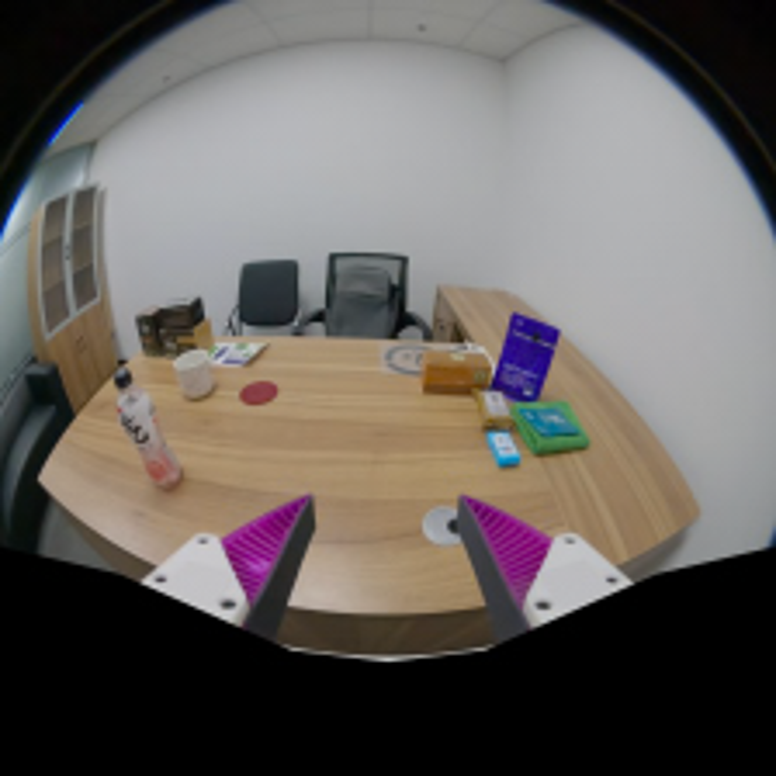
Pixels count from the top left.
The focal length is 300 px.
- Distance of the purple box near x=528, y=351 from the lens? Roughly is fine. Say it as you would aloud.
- six hundred twenty-six millimetres
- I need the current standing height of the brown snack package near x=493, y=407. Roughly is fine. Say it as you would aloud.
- thirty-two millimetres
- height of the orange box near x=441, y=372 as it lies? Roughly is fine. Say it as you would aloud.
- seventy-eight millimetres
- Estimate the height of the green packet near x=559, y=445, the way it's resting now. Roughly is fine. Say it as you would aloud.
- thirty millimetres
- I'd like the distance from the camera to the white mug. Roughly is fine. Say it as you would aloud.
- five hundred sixty-three millimetres
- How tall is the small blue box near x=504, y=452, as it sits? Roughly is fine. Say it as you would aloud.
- twenty-two millimetres
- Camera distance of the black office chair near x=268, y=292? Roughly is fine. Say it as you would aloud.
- one thousand six hundred one millimetres
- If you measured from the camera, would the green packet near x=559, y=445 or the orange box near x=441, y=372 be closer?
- the green packet
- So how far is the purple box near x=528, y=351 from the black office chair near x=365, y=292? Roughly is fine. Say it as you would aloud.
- nine hundred fifty-seven millimetres
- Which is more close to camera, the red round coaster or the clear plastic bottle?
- the clear plastic bottle
